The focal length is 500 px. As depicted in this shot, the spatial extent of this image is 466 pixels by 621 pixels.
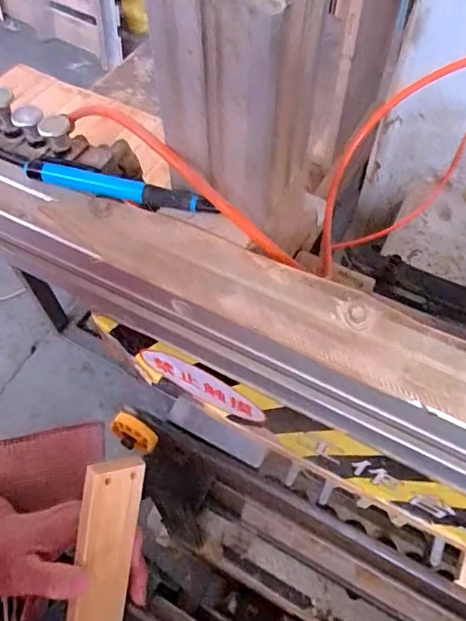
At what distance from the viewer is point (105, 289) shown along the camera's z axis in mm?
318

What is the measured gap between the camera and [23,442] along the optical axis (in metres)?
0.669

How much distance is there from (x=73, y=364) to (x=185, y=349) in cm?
120.9

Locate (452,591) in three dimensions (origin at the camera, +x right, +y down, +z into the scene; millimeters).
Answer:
(172, 220, 411)

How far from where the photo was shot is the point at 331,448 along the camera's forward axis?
34.3 cm

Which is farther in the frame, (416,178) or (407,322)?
(416,178)

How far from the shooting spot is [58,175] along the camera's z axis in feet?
0.962

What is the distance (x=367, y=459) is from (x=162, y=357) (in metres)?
0.154

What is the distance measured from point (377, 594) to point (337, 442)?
32.1cm

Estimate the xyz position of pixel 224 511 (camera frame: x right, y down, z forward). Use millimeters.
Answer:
(-14, 318, 815)

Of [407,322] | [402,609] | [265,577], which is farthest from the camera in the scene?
[265,577]

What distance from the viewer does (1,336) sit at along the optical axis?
4.932ft

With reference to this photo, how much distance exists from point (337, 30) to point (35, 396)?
4.008 ft

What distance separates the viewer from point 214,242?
0.278 m

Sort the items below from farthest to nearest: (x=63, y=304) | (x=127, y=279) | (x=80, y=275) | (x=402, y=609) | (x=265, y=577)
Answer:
(x=63, y=304), (x=265, y=577), (x=402, y=609), (x=80, y=275), (x=127, y=279)

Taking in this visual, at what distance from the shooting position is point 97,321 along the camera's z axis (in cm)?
142.8

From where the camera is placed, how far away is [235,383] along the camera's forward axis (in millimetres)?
336

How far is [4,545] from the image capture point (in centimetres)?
37.3

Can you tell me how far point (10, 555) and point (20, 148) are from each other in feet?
0.937

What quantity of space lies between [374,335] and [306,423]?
0.344ft

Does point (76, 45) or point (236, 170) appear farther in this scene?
point (76, 45)

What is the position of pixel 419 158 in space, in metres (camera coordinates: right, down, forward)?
(0.300, -0.245, 0.800)

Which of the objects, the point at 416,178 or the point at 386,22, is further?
the point at 386,22
